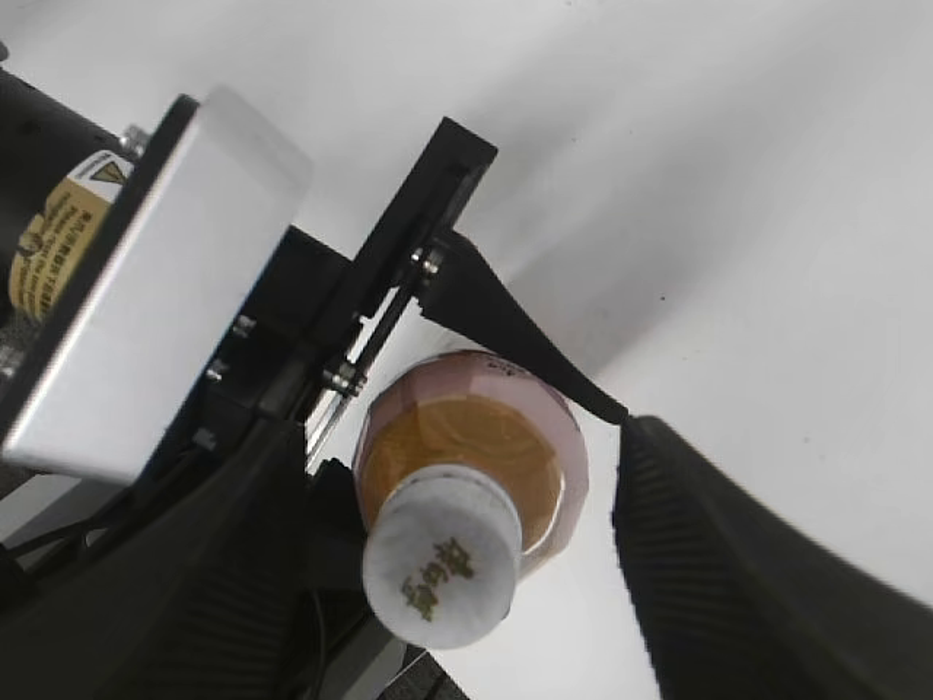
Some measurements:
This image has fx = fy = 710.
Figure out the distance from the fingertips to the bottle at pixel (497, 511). 2.1 cm, roughly.
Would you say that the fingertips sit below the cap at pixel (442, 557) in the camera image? No.
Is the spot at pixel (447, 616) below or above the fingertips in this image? The spot at pixel (447, 616) appears below the fingertips in the image.
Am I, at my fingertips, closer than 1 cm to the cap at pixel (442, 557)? No
